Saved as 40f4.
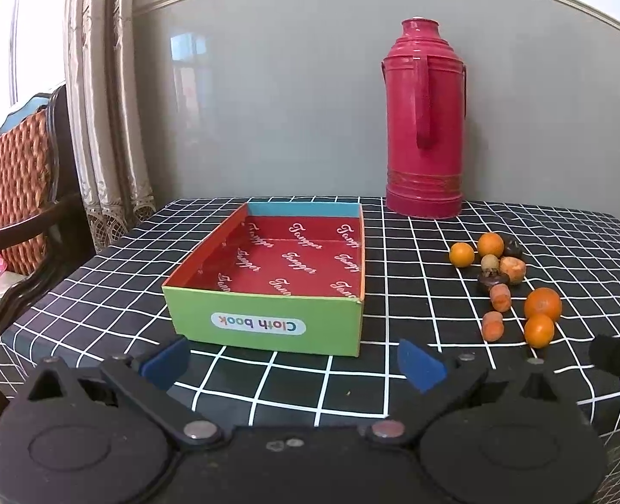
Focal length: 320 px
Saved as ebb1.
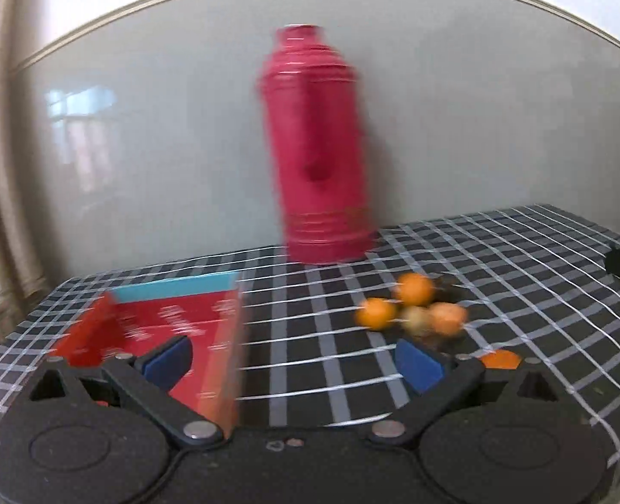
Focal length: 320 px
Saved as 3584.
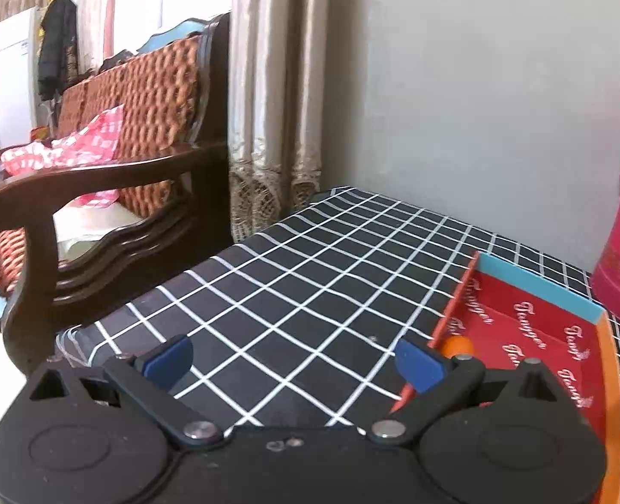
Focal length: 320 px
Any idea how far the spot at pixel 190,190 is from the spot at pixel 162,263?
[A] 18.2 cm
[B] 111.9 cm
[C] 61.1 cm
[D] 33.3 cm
A
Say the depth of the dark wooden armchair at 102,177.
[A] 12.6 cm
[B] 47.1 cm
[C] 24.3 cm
B
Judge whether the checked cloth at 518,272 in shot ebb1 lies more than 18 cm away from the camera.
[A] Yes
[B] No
A
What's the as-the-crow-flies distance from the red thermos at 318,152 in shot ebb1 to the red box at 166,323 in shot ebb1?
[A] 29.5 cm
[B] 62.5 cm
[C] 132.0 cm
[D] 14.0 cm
A
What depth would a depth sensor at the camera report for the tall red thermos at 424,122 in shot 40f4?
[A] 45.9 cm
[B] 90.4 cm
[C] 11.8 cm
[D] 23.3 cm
A
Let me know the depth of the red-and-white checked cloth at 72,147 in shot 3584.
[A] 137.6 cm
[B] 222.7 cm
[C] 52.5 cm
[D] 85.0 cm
D
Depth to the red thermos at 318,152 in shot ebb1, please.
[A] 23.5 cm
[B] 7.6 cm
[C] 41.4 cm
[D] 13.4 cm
C
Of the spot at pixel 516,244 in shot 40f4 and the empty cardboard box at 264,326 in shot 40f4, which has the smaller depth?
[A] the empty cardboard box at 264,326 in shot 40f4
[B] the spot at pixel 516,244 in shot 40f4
A
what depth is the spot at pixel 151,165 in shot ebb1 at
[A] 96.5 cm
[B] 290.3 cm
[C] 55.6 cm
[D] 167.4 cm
C
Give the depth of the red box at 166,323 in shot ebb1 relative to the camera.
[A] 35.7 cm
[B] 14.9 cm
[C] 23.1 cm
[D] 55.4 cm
A
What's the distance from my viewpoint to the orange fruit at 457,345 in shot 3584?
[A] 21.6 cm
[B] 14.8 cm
A
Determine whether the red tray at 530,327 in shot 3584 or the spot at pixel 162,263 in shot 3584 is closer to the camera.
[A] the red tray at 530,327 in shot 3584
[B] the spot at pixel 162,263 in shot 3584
A
